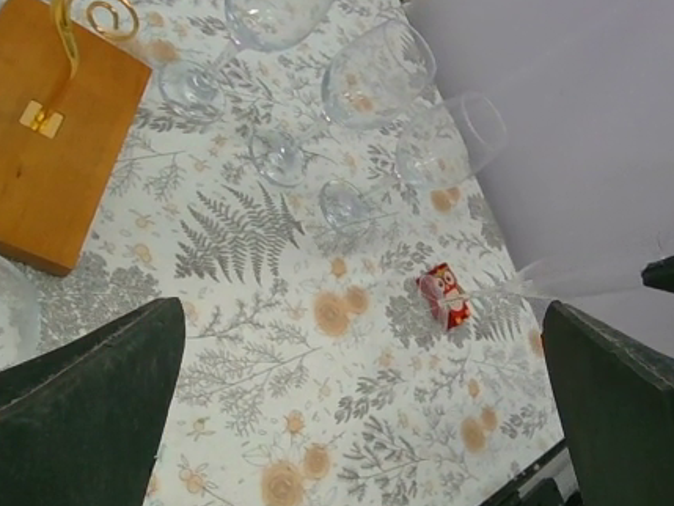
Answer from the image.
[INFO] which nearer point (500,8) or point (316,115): point (316,115)
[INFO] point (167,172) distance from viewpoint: 54.8cm
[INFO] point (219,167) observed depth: 58.8cm
